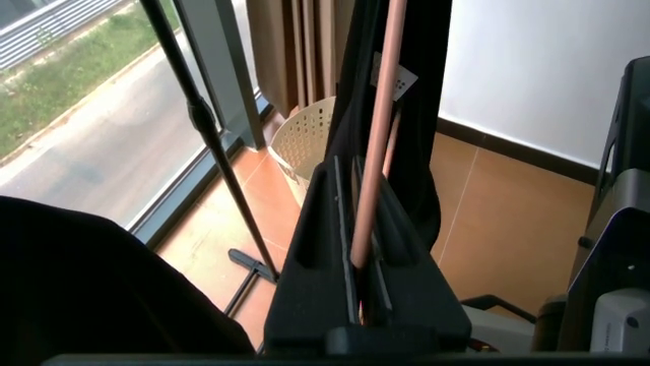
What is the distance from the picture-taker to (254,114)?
1411 mm

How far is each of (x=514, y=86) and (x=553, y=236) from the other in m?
0.584

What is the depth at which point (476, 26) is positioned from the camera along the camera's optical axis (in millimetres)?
1134

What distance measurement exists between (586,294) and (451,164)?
4.049 feet

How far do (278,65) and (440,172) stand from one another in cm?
82.7

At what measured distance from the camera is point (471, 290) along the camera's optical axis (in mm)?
1141

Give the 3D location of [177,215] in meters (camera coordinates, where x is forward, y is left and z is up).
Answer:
(1.346, 0.584, -0.128)

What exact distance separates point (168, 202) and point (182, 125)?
1.062 ft

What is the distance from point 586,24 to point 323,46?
0.851m

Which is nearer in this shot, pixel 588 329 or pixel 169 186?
pixel 588 329

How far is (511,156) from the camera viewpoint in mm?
1459

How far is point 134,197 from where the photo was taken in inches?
51.52

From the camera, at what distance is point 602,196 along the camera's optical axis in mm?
346

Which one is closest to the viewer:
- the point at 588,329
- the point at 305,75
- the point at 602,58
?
the point at 588,329

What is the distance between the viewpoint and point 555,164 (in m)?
1.376

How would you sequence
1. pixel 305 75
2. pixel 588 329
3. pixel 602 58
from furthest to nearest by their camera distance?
pixel 305 75 → pixel 602 58 → pixel 588 329

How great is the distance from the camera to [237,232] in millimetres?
1310

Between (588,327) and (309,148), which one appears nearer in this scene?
(588,327)

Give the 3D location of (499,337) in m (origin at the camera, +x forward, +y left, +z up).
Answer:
(0.786, -0.431, -0.369)

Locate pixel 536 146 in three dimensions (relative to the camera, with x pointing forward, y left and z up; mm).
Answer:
(1381, -915, 156)

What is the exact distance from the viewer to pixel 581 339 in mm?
272

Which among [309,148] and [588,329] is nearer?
[588,329]

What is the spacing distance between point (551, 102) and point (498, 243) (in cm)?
56.1
